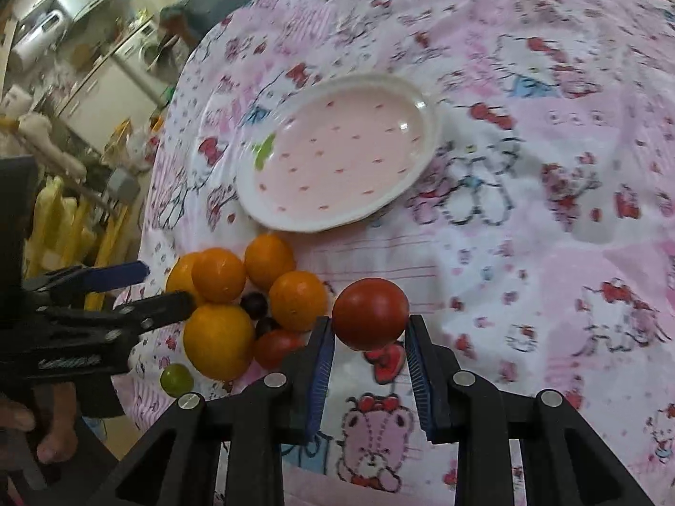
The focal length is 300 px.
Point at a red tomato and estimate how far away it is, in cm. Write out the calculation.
Location: (372, 310)
Edge pixels: (332, 314), (408, 314)
Size in pixels = 408 - 332 = 76 px
Real size ≈ 2.9 cm
Depth = focal length * real size / size in pixels = 300 * 2.9 / 76 = 11.4 cm
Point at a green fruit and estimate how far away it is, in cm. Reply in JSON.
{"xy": [176, 381], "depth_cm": 19.5}
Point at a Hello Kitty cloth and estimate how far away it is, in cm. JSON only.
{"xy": [576, 239], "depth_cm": 17.9}
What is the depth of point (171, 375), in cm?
19.7
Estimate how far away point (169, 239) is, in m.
0.28
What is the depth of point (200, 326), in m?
0.18
